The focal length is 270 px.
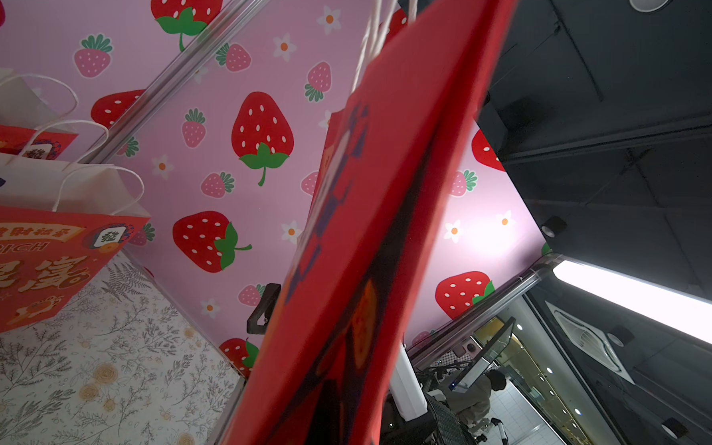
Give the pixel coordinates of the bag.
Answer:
(365,236)

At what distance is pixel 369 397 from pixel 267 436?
0.118 feet

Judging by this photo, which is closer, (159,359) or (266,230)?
(159,359)

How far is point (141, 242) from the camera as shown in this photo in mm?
732

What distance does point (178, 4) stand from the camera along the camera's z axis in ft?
1.855

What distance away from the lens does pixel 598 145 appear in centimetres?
197.2

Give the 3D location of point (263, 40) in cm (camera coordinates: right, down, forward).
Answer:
(-23.5, -42.6, 68.8)

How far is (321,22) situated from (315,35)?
1.27 inches

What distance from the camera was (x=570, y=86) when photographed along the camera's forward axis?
2206mm

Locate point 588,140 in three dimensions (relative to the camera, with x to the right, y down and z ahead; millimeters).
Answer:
(1667, -543, 2014)

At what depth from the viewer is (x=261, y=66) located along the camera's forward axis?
695 mm

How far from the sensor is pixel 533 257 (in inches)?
30.31

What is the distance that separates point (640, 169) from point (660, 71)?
0.569m

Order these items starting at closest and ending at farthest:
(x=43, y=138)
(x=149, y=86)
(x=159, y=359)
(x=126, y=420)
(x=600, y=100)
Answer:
(x=43, y=138), (x=126, y=420), (x=159, y=359), (x=149, y=86), (x=600, y=100)

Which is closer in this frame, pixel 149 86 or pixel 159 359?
pixel 159 359

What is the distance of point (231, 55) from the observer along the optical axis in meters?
0.690

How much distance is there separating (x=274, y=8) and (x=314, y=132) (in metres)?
0.288

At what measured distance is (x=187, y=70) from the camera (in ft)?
2.200
